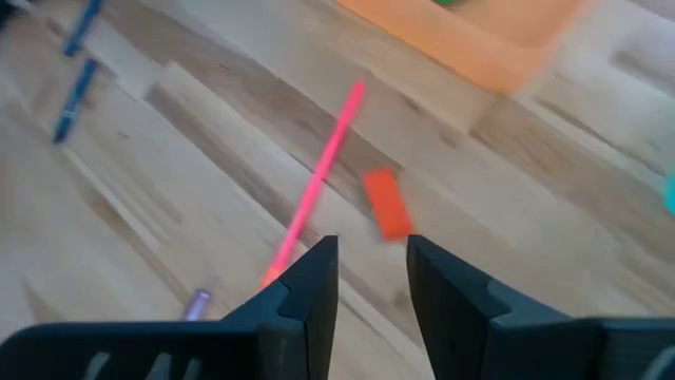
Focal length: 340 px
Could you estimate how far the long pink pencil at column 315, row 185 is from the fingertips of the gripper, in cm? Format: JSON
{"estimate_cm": 15.1}
